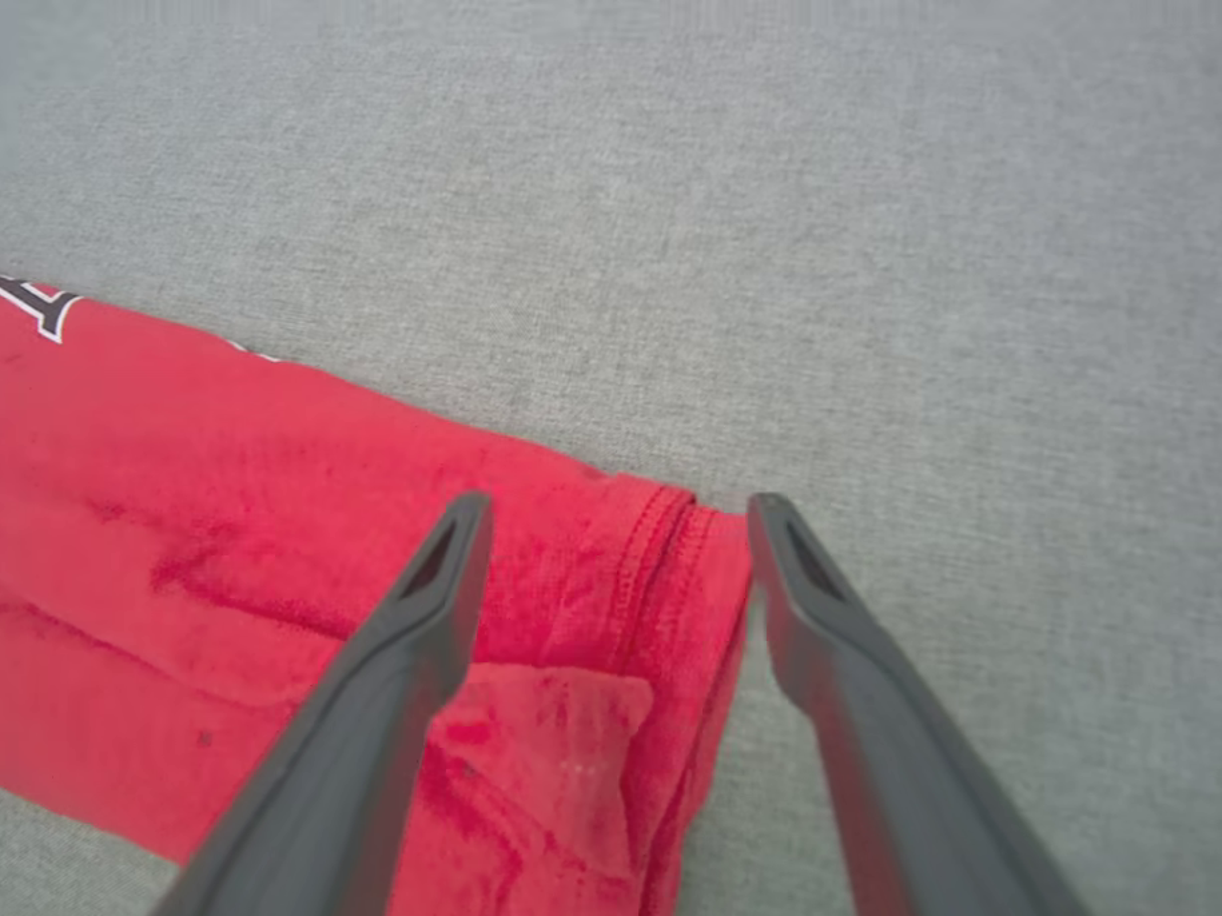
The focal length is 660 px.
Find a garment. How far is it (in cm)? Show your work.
Location: (103, 509)
Edges: (132, 838), (292, 365)
Size in the image = sqrt((292 - 132)^2 + (838 - 365)^2) = 499 px
Actual size: about 13.5 cm
Distance = focal length * actual size / size in the image = 660 * 13.5 / 499 = 17.9 cm
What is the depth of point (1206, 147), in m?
0.190
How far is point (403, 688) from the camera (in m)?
0.073
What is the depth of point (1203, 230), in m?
0.179
